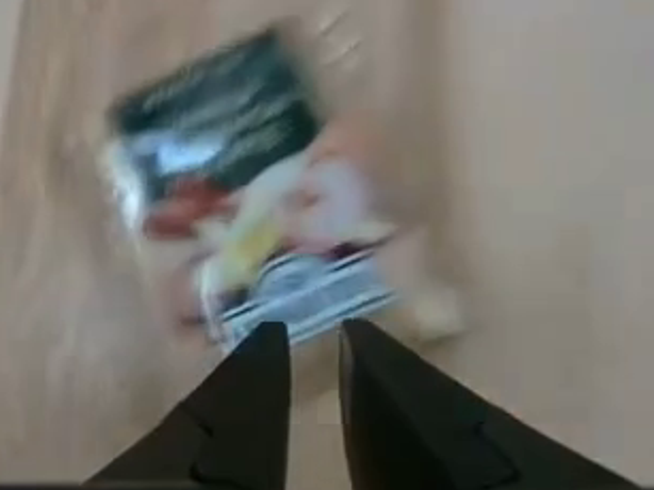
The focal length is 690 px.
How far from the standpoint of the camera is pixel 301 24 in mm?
157

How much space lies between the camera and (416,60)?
0.512 ft

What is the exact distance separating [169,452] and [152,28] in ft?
0.389

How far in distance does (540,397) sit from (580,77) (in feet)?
0.227

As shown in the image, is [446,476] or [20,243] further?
[20,243]

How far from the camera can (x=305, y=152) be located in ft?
0.494

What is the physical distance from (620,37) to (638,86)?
12 millimetres

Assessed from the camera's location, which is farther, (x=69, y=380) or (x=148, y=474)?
(x=69, y=380)

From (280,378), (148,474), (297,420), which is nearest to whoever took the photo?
(148,474)

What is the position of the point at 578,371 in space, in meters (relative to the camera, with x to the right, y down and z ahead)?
(0.051, 0.026, 0.147)

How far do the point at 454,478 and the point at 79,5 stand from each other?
14.0 centimetres

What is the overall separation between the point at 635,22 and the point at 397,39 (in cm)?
5.2

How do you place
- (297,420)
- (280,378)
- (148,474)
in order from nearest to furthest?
(148,474), (280,378), (297,420)

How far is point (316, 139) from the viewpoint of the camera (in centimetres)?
15.2

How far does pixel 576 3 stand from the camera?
158 millimetres

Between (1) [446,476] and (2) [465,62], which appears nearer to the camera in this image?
(1) [446,476]

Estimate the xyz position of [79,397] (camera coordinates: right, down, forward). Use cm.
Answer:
(-5.3, 3.3, 14.4)

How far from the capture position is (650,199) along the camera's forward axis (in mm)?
152

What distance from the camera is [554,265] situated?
15.0cm

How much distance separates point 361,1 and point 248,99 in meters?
0.035

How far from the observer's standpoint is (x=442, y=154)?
0.502 feet

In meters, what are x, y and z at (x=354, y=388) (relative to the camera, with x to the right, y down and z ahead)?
(0.003, 0.019, 0.092)

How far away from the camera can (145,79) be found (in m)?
0.154
